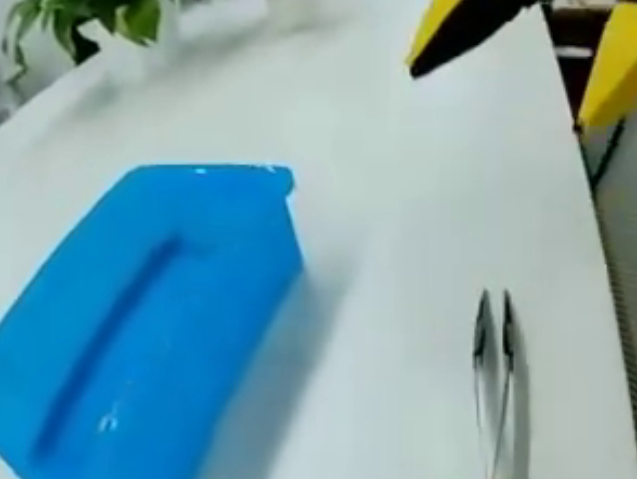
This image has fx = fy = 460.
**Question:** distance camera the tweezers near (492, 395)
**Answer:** The camera is 0.156 meters from the tweezers near (492, 395).

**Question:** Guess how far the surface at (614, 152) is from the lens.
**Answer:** I'd estimate 0.247 meters.

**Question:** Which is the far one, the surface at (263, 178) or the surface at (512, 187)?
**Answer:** The farther one is the surface at (512, 187).

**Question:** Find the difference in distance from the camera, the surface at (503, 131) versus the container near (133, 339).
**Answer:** 0.079 meters.

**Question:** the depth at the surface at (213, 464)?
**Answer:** It's roughly 0.167 meters from the lens.

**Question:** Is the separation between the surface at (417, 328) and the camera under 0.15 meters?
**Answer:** No

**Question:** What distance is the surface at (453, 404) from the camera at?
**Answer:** It's roughly 0.159 meters from the lens.

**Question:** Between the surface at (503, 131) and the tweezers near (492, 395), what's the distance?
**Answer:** Estimated: 0.216 meters.

